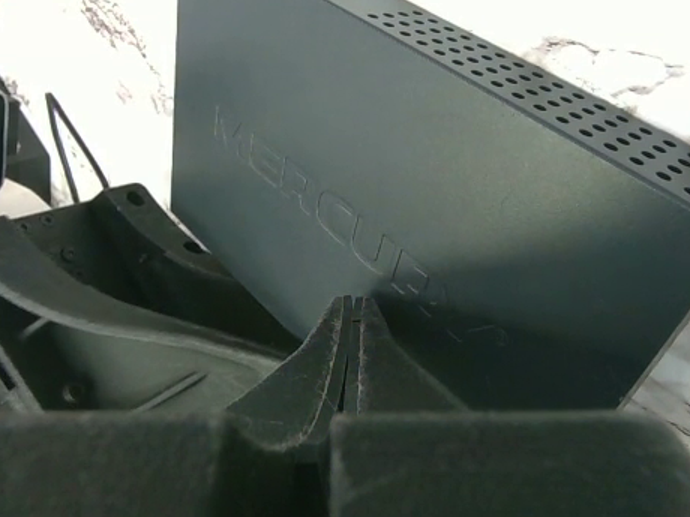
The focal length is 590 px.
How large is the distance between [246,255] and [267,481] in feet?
0.48

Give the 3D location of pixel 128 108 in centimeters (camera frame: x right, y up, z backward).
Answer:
(-10.2, 7.1, -28.2)

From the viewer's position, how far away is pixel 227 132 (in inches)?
6.88

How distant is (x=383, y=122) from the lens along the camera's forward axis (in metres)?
0.13

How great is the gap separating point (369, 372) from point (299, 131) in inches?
3.01

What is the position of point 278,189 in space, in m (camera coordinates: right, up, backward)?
(-0.018, 0.019, -0.165)

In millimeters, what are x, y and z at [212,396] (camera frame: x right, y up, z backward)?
(-40, -42, -183)

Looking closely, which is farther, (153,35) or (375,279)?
(153,35)

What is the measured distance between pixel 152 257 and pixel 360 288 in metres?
0.10

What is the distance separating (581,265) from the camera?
0.337ft

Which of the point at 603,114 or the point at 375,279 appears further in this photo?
the point at 375,279

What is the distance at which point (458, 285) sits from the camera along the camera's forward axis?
0.13 metres

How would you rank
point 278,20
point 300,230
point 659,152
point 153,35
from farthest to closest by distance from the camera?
point 153,35 → point 300,230 → point 278,20 → point 659,152

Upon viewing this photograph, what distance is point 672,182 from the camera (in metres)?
0.09

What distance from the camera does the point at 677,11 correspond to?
99mm

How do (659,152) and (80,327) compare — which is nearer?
(659,152)

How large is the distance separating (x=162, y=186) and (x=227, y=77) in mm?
126

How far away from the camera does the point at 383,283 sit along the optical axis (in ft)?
0.47

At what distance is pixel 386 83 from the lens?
12.3 cm

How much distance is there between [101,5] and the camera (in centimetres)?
26.8

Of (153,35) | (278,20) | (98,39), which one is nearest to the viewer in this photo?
(278,20)

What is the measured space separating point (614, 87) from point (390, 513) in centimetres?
10.7
